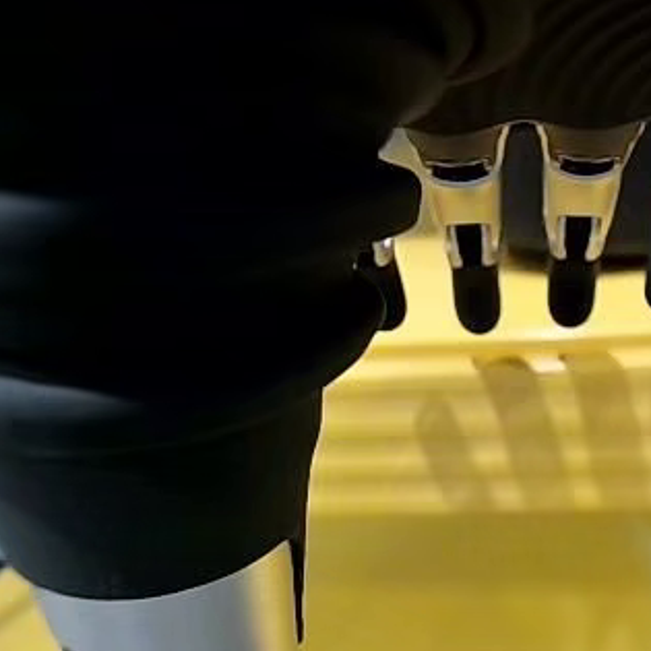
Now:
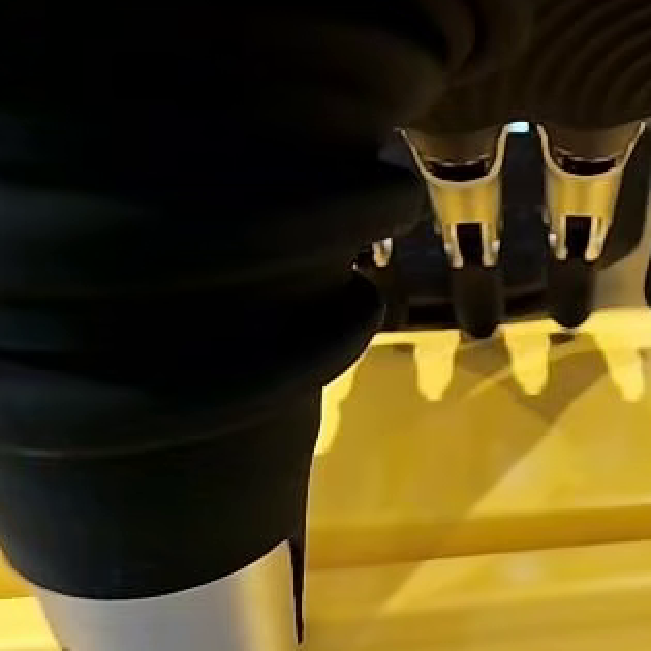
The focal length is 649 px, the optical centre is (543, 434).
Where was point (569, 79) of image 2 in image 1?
on the gripper
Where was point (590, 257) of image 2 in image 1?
on the gripper
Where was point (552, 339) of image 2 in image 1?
out of view
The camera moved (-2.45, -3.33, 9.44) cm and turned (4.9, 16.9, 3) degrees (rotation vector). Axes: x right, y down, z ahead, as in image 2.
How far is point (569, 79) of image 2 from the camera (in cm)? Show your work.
Match in image 1: it moves with the camera, so can't triangulate
Estimated depth ≈ 8.7 cm
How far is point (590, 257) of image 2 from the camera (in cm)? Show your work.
Match in image 1: it moves with the camera, so can't triangulate
Estimated depth ≈ 16.7 cm
